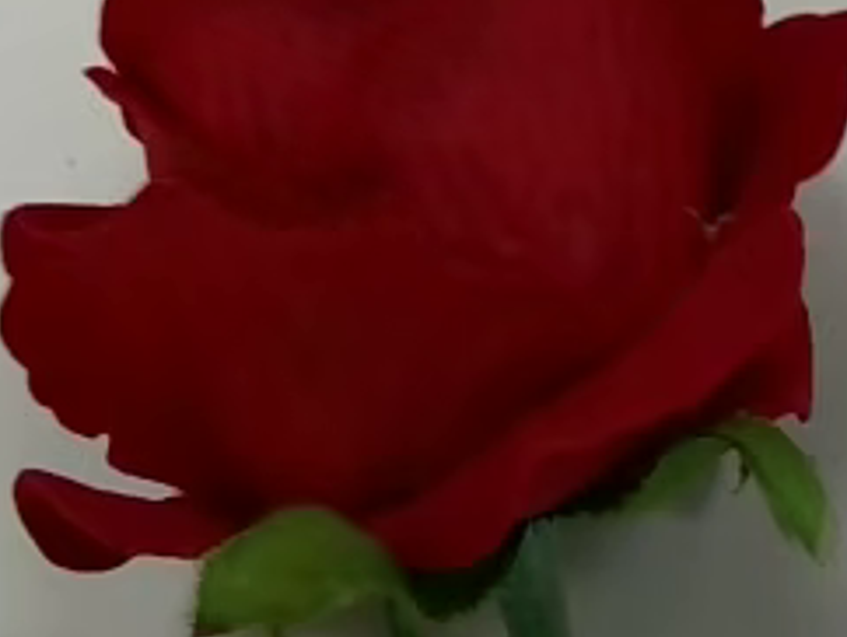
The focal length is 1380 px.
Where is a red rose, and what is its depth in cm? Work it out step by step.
Pixel: (442, 218)
Edge pixels: (8, 220), (796, 220)
Size in pixels = 796 - 8 = 788 px
Physical size: about 6.4 cm
Depth = focal length * physical size / size in pixels = 1380 * 6.4 / 788 = 11.2 cm
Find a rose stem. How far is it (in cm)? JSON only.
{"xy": [533, 607], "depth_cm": 14.5}
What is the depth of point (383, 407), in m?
0.12
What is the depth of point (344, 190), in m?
0.11
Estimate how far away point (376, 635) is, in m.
0.17
